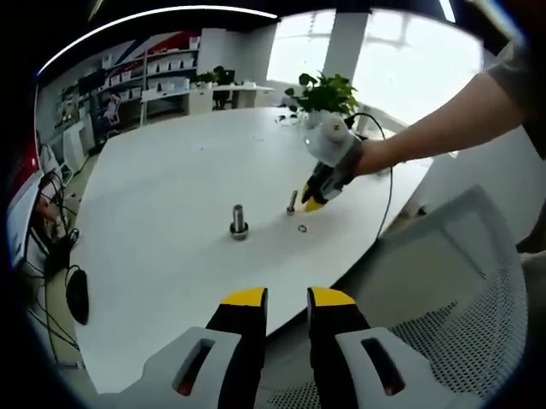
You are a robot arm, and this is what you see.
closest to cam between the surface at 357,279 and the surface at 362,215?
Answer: In the depth comparison of the surface at 357,279 and the surface at 362,215, the closer one is the surface at 357,279.
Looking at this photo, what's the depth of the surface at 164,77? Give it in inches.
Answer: Relative to the camera, the surface at 164,77 sits at a depth of 124.7 inches.
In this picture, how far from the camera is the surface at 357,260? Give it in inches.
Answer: The estimated depth of the surface at 357,260 from the camera is 13.1 inches.
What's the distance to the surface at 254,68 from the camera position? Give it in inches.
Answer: Relative to the camera, the surface at 254,68 sits at a depth of 149.3 inches.
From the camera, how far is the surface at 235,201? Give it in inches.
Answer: The surface at 235,201 is at a depth of 16.1 inches.
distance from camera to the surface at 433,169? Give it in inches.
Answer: The range from the camera to the surface at 433,169 is 61.4 inches.
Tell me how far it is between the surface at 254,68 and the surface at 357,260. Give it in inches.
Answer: The estimated distance from the surface at 357,260 to the surface at 254,68 is 208.6 inches.
